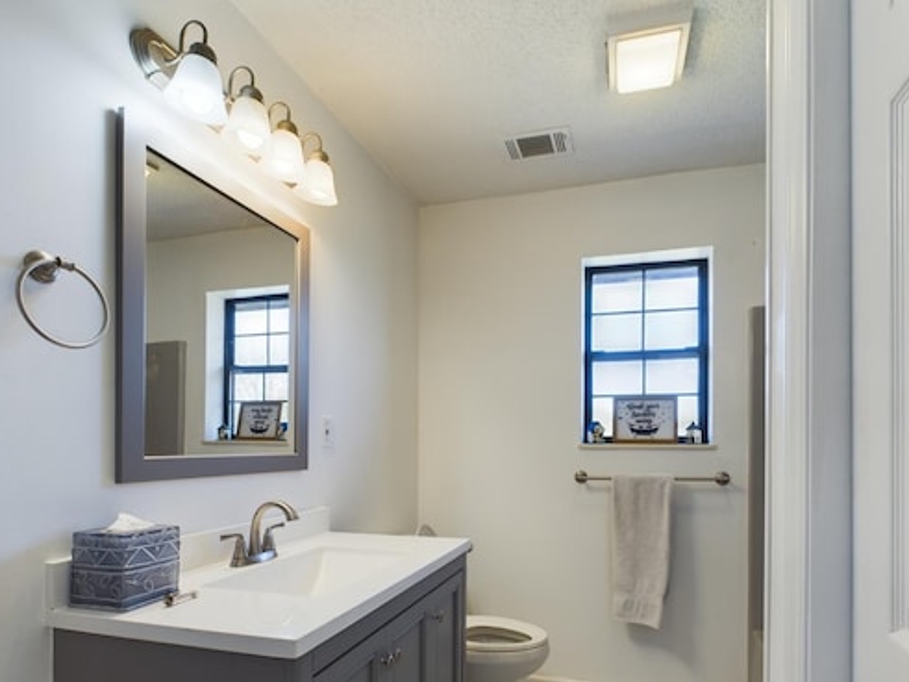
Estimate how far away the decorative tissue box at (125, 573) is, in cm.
107.2
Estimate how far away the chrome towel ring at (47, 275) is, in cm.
105.5
